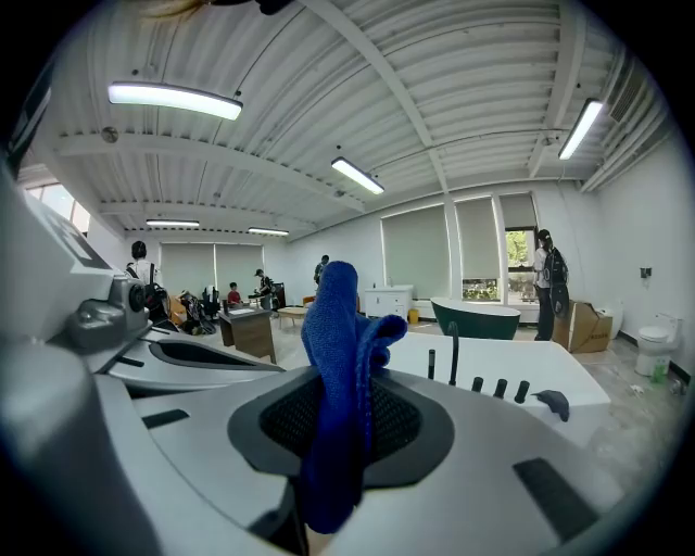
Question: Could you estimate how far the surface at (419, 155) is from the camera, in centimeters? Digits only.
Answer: 196.8

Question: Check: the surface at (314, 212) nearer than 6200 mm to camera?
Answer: yes

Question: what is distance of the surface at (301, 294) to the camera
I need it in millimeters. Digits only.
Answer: 5087

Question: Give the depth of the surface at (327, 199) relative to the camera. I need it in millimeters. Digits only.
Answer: 3388

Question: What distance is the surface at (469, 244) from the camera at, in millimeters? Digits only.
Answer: 2789

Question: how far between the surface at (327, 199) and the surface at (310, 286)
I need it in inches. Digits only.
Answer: 100.4

